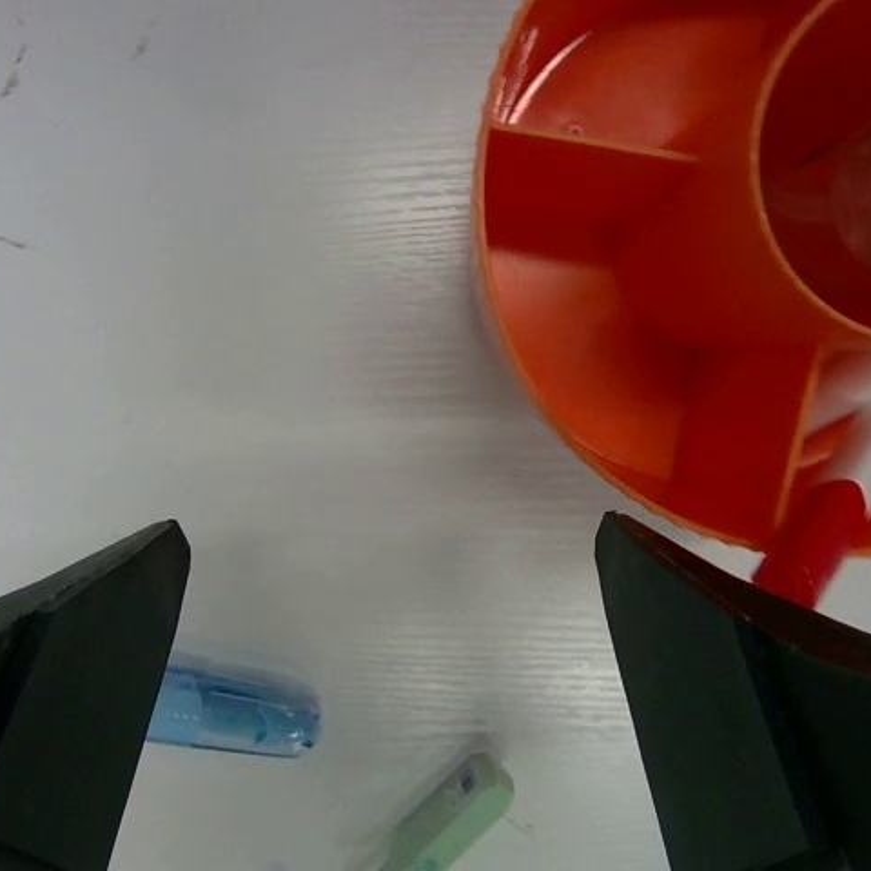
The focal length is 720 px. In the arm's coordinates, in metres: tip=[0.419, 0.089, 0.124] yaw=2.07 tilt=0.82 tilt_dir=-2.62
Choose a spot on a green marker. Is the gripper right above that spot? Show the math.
Green marker: pixel (450, 821)
Where the gripper would land: (410, 483)
Offset right in the picture: about 0.013 m
Offset up in the picture: about -0.113 m
Picture right, in the arm's axes = (cos(yaw), sin(yaw)) = (cos(2.07), sin(2.07)) = (-0.479, 0.878)
Picture up, in the arm's axes = (-sin(yaw), cos(yaw)) = (-0.878, -0.479)
Move = offset right * picture right + offset up * picture up = 0.013 * (-0.479, 0.878) + (-0.113) * (-0.878, -0.479) = (0.093, 0.066) m
Goal = tip + move = (0.419, 0.089) + (0.093, 0.066) = (0.512, 0.155) m
Length of the move = sqrt(0.093^2 + 0.066^2) = 0.114 m
Lined up (within 0.02 m)? 0.114 >= 0.02, so no
